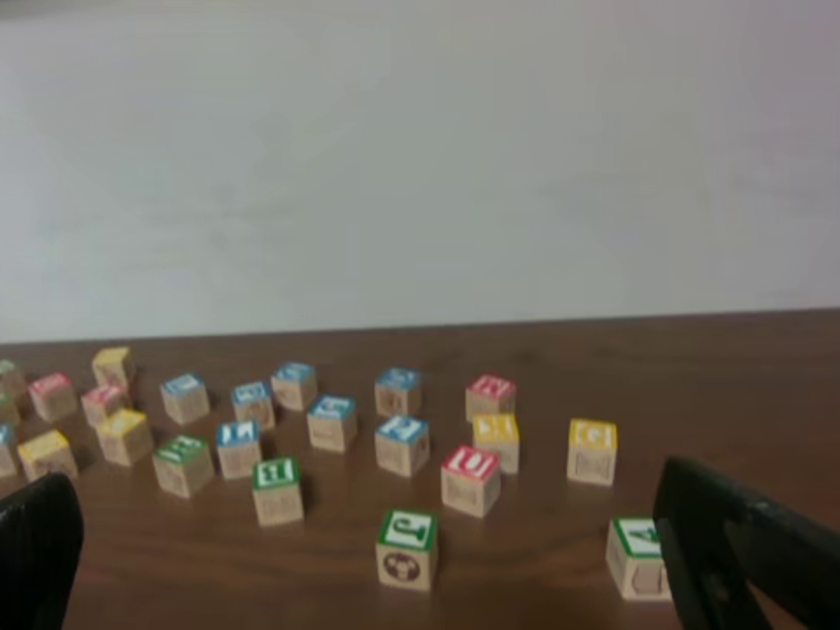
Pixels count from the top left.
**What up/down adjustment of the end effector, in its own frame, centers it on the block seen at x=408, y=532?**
The gripper should go 178 millimeters down.

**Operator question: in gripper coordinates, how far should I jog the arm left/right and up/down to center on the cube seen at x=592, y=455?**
Shift 158 millimeters right and 175 millimeters down.

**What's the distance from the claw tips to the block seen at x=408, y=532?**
Something like 248 millimeters.

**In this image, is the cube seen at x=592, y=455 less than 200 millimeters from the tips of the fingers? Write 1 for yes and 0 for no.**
0

